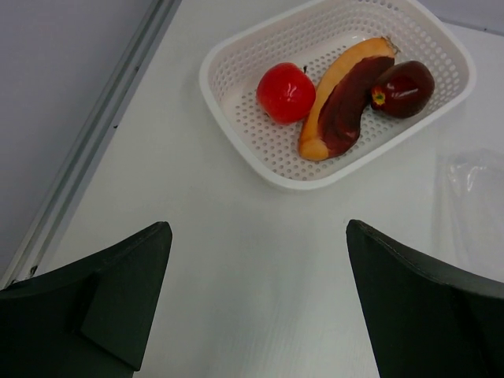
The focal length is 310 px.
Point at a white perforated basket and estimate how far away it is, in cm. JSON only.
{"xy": [309, 35], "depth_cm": 48.2}
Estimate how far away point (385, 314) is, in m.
0.105
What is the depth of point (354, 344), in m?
0.366
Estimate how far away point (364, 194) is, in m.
0.433
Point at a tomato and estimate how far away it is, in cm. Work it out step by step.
Pixel: (286, 90)
Opposite edges: (265, 73), (306, 114)
Span in pixels = √((306 − 265)² + (114 − 73)²) = 58 px
Real span ≈ 7.8 cm
Distance from the camera = focal length × real span ÷ span in pixels = 310 × 7.8 ÷ 58 = 41.7 cm
